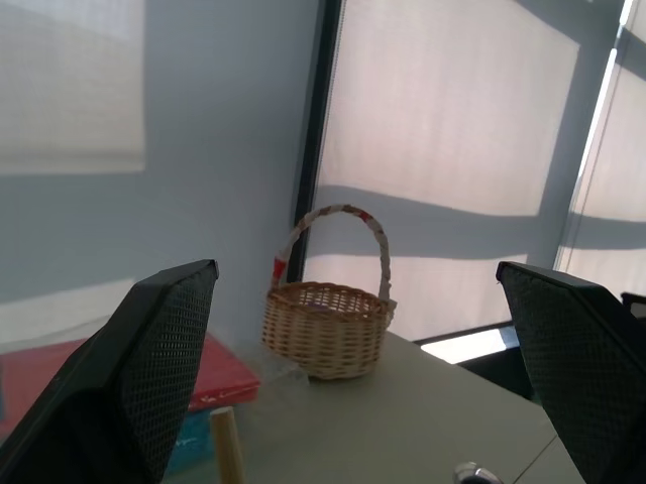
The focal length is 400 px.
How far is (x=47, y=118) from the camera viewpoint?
53.6 cm

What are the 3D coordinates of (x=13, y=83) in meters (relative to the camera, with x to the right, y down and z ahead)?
(-0.397, -0.209, 0.504)

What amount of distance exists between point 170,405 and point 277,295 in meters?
0.543

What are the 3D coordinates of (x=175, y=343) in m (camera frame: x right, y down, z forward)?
(-0.029, 0.019, 0.077)

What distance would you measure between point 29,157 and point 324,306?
487mm

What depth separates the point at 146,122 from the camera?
616 millimetres

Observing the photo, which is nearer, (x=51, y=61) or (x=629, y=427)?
(x=629, y=427)

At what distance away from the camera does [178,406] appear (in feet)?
0.256

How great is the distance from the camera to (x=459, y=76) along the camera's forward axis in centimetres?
100.1

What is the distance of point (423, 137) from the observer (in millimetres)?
988

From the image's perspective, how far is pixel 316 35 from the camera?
0.771 m

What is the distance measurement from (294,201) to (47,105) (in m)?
0.444

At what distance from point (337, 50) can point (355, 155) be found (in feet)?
0.717

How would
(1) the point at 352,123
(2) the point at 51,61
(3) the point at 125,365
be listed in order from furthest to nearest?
(1) the point at 352,123, (2) the point at 51,61, (3) the point at 125,365

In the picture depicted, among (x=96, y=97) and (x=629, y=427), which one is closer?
(x=629, y=427)

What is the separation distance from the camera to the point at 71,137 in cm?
55.9

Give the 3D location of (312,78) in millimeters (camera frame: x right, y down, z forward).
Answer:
(-20, -332, 787)

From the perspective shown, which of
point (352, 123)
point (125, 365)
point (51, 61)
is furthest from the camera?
point (352, 123)

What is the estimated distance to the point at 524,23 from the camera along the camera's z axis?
1.082 metres

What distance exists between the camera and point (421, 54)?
3.005ft

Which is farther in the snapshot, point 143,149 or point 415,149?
point 415,149

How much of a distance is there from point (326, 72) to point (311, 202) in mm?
263

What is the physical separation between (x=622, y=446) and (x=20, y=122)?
2.190 ft
